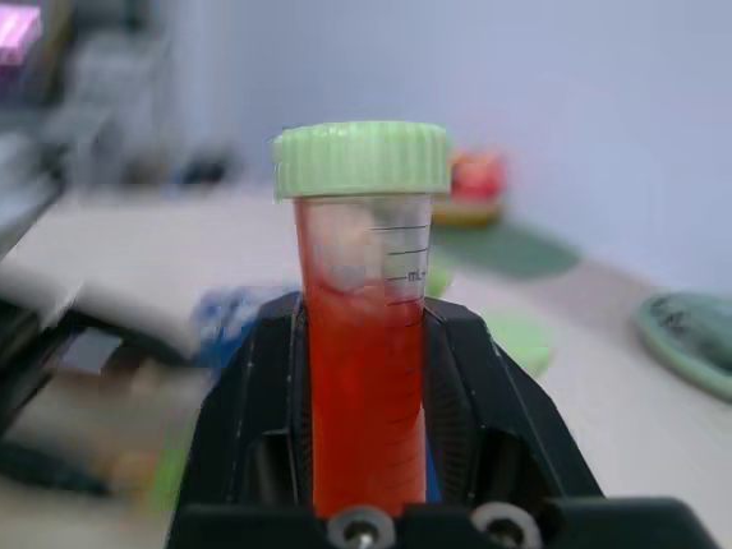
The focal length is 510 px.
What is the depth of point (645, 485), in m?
0.302
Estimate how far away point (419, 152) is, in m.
0.082
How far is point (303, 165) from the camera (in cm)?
8.4
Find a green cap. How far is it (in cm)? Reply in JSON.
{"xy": [358, 156], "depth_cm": 8.0}
